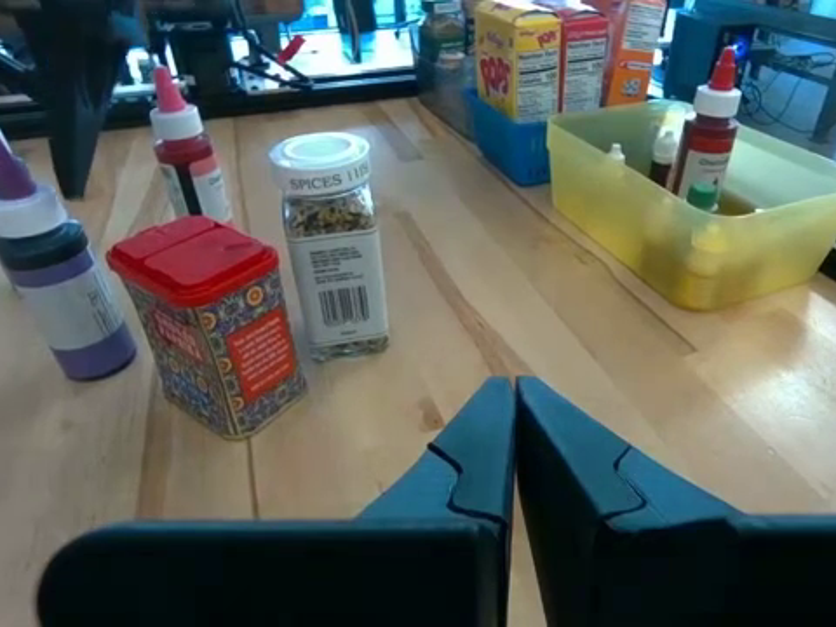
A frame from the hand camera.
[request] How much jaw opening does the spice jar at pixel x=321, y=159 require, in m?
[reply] 0.041 metres wide.
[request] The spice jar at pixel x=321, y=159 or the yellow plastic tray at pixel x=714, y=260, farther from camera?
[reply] The yellow plastic tray is the more distant one.
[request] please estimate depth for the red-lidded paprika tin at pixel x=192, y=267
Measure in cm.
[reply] Close to 22.3 centimetres.
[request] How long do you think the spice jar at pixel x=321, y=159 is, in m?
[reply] I'd put the spice jar at pixel x=321, y=159 at 0.111 metres.
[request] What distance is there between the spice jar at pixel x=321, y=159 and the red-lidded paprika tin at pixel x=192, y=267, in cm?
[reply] approx 6.9 centimetres
